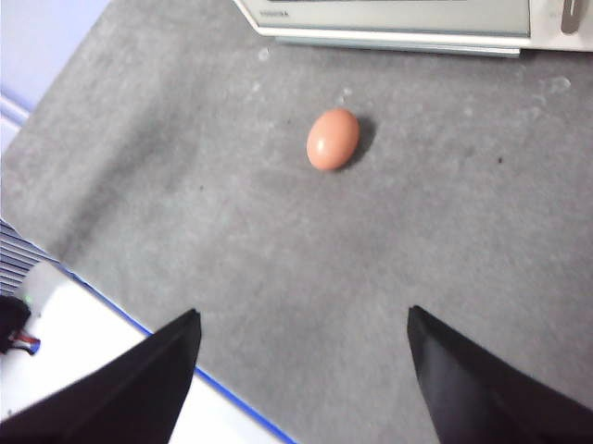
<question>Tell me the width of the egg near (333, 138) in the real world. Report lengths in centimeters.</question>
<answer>4.5 cm.</answer>
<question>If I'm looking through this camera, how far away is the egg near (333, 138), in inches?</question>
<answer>14.2 in.</answer>
